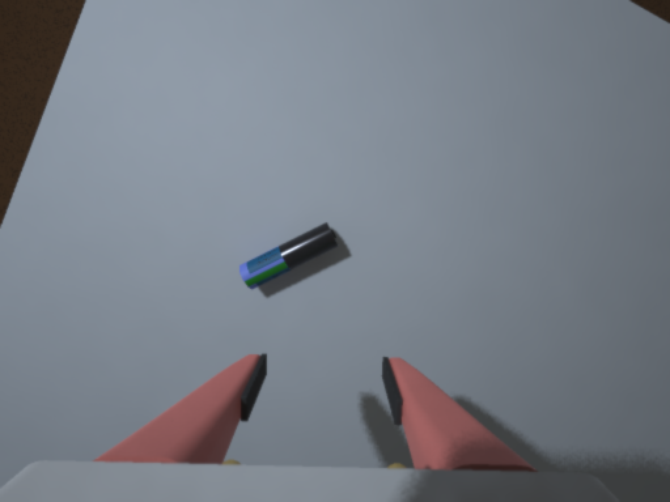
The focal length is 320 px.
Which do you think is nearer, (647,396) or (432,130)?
(432,130)

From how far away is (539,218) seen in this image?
0.22 meters

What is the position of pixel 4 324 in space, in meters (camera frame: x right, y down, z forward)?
(-0.231, 0.052, 0.222)

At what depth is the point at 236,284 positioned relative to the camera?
0.22 meters

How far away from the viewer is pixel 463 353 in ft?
0.76

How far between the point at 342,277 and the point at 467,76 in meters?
0.16

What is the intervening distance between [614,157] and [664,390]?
0.18 meters

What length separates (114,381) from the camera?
0.747 ft

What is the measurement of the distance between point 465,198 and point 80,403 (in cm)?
31.1

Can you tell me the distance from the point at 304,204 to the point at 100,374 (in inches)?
7.51

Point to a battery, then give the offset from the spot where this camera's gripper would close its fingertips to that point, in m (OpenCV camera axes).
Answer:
(288,256), offset (-0.025, -0.046, 0.065)

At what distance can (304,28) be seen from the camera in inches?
8.06

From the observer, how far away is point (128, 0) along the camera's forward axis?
0.658 ft

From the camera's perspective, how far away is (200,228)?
21.7 cm

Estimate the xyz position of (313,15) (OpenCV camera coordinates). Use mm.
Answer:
(-14, -152, 204)

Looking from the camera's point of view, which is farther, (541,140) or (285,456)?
(285,456)

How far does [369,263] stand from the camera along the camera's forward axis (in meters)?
0.22
